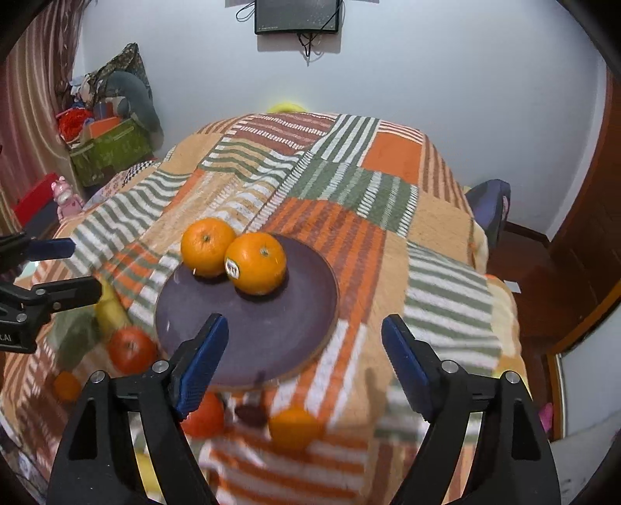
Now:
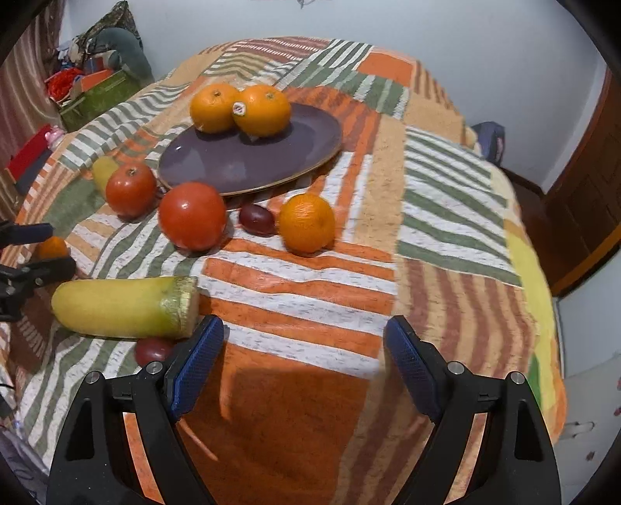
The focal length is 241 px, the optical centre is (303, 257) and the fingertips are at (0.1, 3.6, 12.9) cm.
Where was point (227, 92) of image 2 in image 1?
[218, 238]
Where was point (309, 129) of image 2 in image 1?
[305, 292]
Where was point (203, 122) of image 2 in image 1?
[196, 268]
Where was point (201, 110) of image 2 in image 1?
[191, 256]
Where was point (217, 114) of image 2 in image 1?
[209, 262]
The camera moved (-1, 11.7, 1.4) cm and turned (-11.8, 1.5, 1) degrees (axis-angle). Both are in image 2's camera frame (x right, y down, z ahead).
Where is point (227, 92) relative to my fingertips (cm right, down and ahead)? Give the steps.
In image 1: (218, 238)
Lens distortion: too large to triangulate
Depth ≈ 21.6 cm
Right of the camera ≈ -8.7 cm
Down from the camera ≈ -18.8 cm
From the fingertips = (right, down, depth) - fingertips = (-8.7, -18.8, 21.6) - (0.1, 3.6, 12.9) = (-8.8, -22.4, 8.7) cm
Is that point where the fingertips would close? no
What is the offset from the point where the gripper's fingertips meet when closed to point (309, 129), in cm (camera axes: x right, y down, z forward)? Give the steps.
In image 1: (305, 292)
Lens distortion: too large to triangulate
Depth ≈ 23.4 cm
Right of the camera ≈ 0.7 cm
Down from the camera ≈ -13.8 cm
From the fingertips = (right, down, depth) - fingertips = (0.7, -13.8, 23.4) - (0.1, 3.6, 12.9) = (0.6, -17.4, 10.5) cm
Is that point where the fingertips would close? no
